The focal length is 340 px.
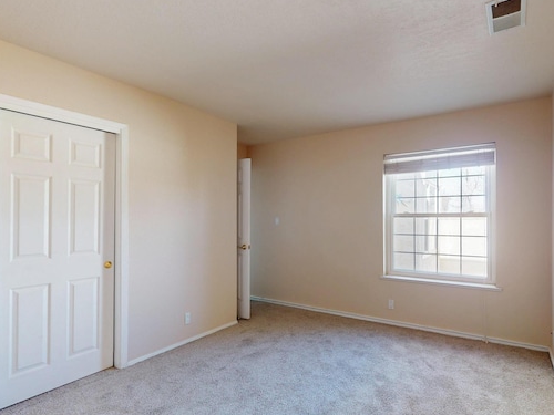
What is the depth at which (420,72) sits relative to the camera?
106 inches

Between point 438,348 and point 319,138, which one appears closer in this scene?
point 438,348

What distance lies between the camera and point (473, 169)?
3667 mm

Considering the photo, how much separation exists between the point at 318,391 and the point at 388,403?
1.67 feet

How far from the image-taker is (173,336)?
11.3ft

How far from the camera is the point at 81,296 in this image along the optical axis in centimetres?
283

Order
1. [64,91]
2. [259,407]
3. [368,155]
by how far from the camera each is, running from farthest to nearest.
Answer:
[368,155] → [64,91] → [259,407]

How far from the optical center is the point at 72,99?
276 centimetres

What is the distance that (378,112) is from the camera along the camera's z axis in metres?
3.74

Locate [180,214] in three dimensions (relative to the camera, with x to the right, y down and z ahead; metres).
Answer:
(-1.01, 0.07, 3.58)

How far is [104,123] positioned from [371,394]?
10.0ft

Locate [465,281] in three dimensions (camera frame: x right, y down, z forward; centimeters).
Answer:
(213, 84, 365)

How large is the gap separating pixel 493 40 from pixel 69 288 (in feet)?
11.9

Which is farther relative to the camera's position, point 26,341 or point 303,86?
point 303,86

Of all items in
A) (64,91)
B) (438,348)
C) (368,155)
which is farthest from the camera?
(368,155)

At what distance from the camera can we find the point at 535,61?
2.47 metres

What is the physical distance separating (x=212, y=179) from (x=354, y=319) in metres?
2.52

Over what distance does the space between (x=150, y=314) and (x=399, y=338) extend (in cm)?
259

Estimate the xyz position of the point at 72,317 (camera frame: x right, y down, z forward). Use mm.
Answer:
(-1642, 888, 2779)

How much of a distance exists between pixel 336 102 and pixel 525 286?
8.78 feet

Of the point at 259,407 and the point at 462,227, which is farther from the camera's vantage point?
the point at 462,227

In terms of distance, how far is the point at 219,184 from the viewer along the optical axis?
13.4ft

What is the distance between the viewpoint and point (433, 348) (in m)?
3.26
